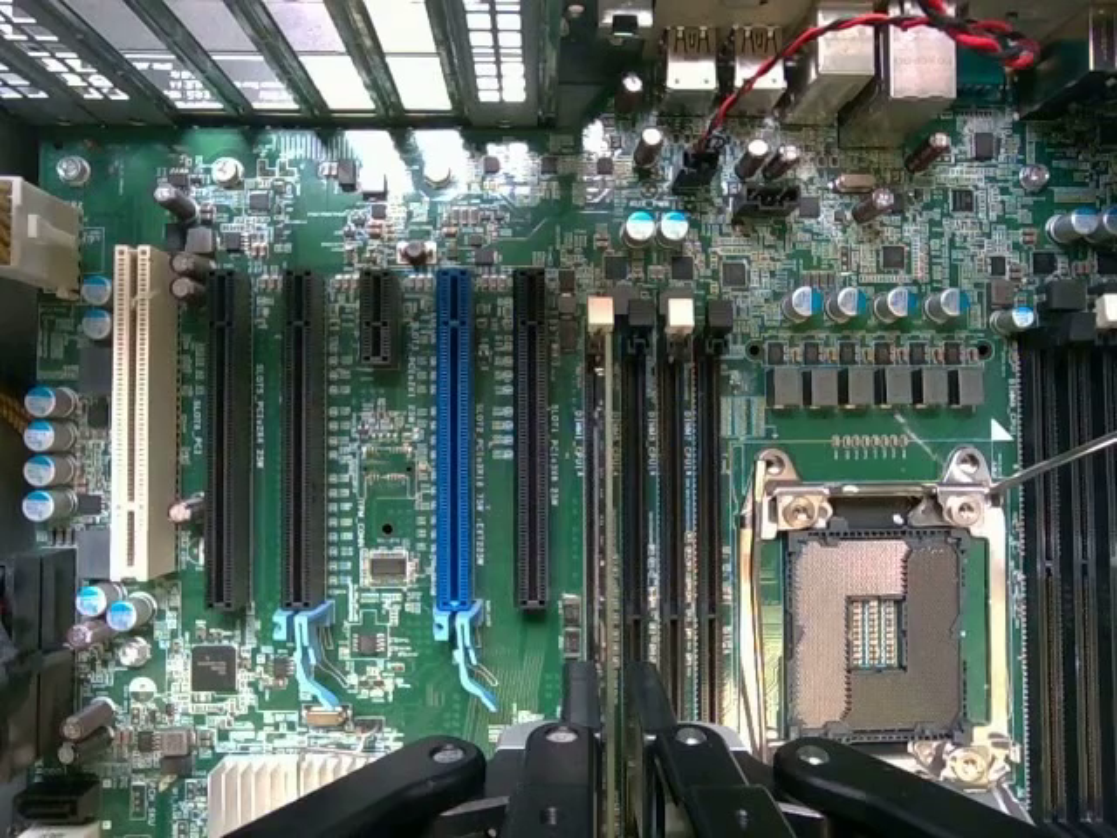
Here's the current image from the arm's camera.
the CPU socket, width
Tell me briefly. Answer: Edge to edge, the CPU socket spans 4.9 centimeters.
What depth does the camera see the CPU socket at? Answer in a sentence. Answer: The photo places the CPU socket at a depth of 19.1 centimeters.
